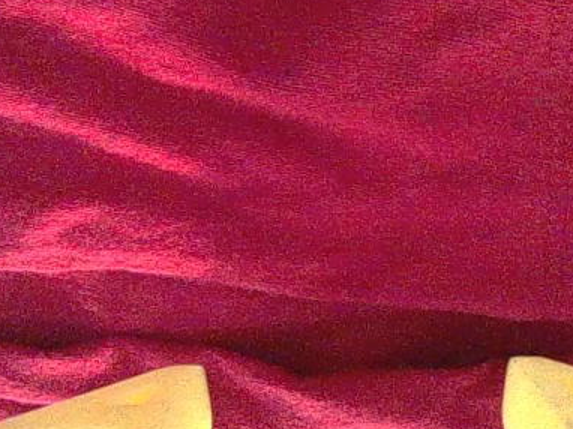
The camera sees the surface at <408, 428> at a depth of 14.6 cm.
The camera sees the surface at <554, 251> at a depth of 13.1 cm.
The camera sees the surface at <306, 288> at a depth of 14.7 cm.
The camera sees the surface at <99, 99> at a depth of 13.2 cm.
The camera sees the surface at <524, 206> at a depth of 12.8 cm.
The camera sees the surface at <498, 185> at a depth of 12.7 cm.
